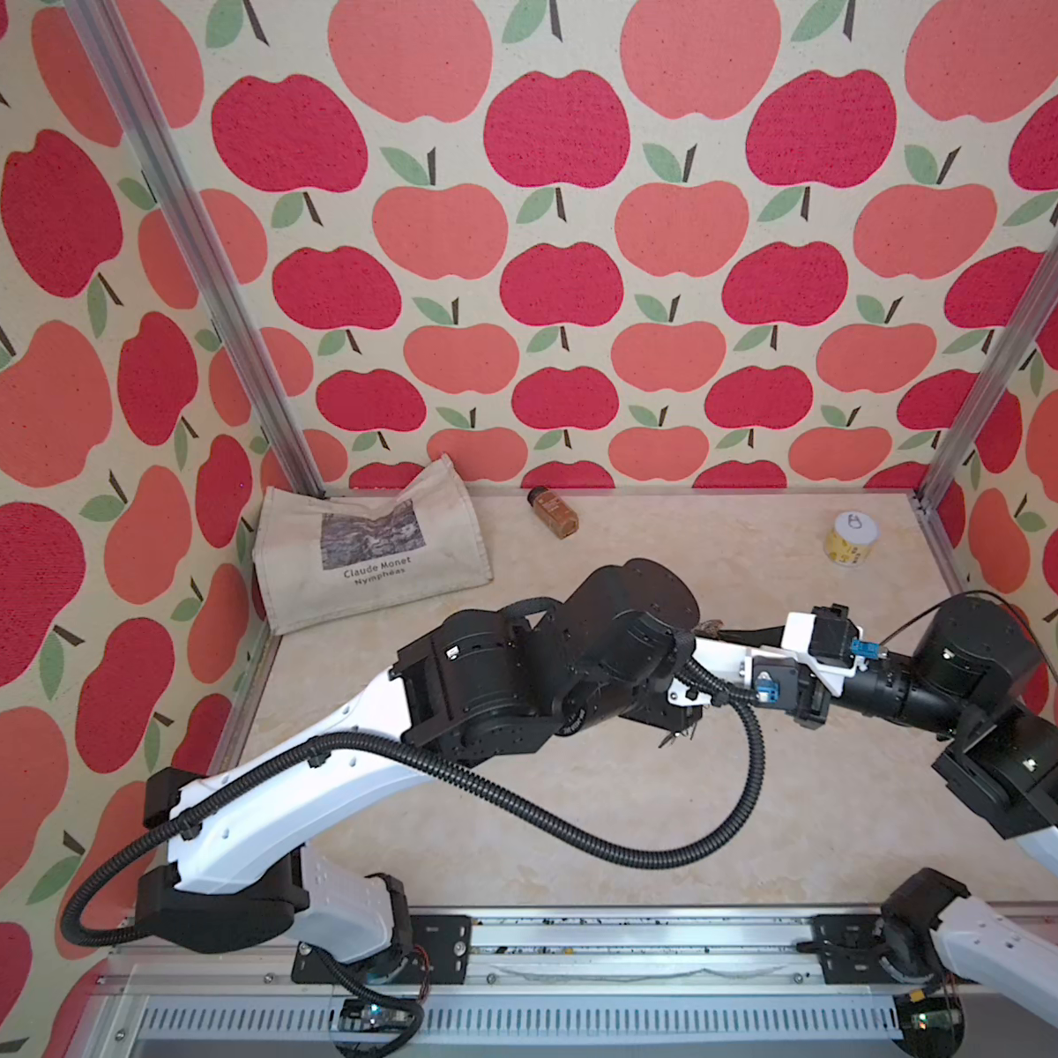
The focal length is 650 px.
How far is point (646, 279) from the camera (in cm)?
97.8
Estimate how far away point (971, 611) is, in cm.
47.5
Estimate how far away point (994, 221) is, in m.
0.90
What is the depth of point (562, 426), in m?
1.17
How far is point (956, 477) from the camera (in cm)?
119.7
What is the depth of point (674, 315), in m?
1.02
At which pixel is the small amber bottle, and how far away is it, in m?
(552, 509), 1.160 m
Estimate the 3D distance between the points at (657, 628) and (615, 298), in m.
0.77
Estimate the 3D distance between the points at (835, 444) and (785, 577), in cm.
28.5
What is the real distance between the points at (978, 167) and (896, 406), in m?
0.39
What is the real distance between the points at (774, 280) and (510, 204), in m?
0.41
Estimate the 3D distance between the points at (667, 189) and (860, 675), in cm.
71.0
